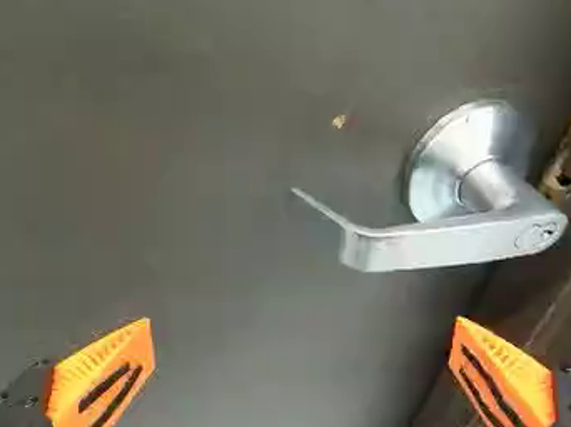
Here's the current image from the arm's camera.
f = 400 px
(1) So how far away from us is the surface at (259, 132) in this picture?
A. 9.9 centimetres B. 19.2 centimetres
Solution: B. 19.2 centimetres
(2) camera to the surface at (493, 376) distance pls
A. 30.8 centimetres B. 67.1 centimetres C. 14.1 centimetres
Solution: C. 14.1 centimetres
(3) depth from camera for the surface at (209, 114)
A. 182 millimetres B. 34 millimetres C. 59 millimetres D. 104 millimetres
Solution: A. 182 millimetres
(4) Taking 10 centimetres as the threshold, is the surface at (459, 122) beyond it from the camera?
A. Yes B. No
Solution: A. Yes
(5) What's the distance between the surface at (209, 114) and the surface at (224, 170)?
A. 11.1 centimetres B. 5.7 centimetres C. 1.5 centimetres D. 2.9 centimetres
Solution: D. 2.9 centimetres
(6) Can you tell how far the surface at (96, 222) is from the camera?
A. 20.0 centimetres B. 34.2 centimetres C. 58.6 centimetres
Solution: A. 20.0 centimetres
